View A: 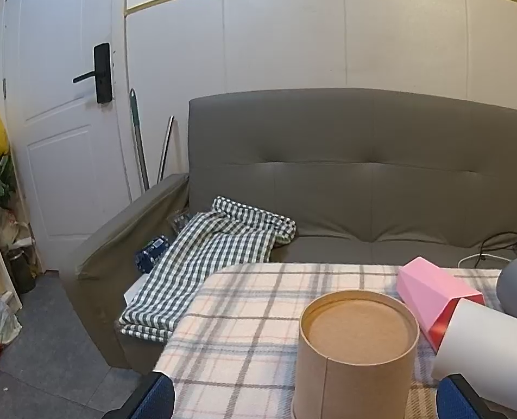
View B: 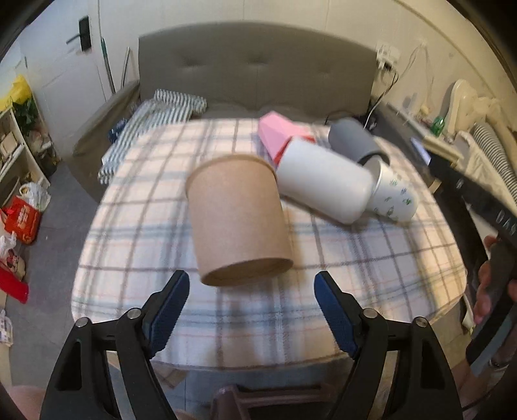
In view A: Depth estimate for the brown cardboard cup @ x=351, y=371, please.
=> Approximately 15.0 centimeters.
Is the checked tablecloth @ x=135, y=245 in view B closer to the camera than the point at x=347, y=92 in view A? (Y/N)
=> Y.
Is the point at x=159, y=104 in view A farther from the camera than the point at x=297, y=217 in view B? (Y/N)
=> Y.
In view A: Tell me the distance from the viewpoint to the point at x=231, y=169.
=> Approximately 104.8 centimeters.
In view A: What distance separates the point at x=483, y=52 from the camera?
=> Approximately 82.0 centimeters.
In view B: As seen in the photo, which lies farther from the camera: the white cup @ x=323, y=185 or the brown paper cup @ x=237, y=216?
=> The white cup.
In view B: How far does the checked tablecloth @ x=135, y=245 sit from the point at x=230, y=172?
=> Approximately 13.6 centimeters.
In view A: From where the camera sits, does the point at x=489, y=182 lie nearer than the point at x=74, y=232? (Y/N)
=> Y.
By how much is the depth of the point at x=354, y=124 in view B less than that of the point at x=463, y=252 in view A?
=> 57.5 centimeters.
